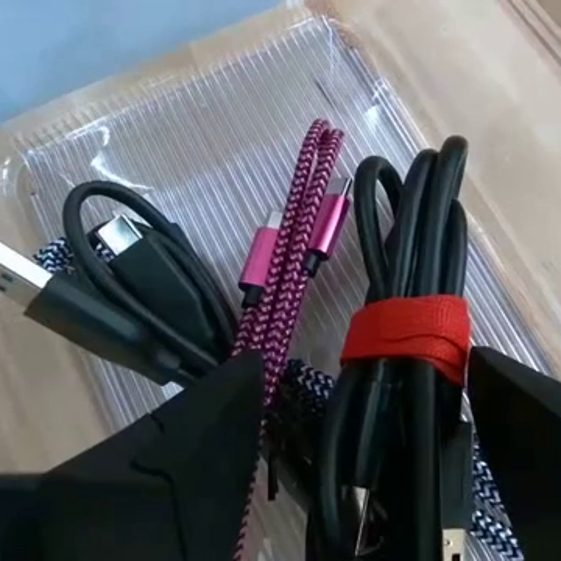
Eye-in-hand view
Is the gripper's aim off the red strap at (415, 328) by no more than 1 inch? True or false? true
